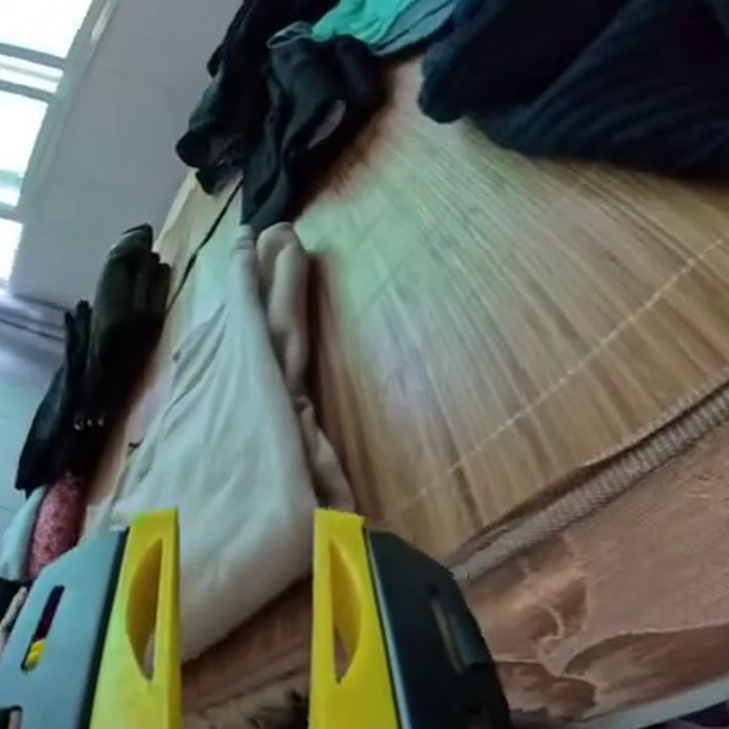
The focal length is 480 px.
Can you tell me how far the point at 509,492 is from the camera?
0.609 ft

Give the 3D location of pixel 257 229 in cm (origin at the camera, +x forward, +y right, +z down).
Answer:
(59.9, -12.5, -17.2)

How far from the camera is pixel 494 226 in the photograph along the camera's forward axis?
264 millimetres

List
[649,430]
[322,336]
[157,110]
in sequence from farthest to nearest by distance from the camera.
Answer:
1. [157,110]
2. [322,336]
3. [649,430]

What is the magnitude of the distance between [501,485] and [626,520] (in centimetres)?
5.3

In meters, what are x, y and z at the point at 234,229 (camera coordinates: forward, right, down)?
(0.738, -0.188, -0.215)

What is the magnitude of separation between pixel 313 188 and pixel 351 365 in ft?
0.939

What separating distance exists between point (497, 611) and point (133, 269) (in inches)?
43.21

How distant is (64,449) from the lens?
104.0cm

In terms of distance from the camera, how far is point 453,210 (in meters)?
0.301

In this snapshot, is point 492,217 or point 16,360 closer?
point 492,217

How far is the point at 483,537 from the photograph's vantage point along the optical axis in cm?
18.6

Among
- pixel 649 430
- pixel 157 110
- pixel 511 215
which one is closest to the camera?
pixel 649 430

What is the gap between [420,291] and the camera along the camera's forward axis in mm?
295

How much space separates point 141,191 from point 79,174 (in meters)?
0.340

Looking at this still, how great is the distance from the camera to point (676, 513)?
14.5cm

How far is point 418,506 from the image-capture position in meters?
0.222

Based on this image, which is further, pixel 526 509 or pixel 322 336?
pixel 322 336

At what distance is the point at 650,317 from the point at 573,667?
0.462 feet

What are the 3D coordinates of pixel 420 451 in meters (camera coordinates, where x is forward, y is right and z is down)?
(0.238, 0.028, 0.041)

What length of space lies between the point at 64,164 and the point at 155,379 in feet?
6.733

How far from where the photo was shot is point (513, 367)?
0.214 meters
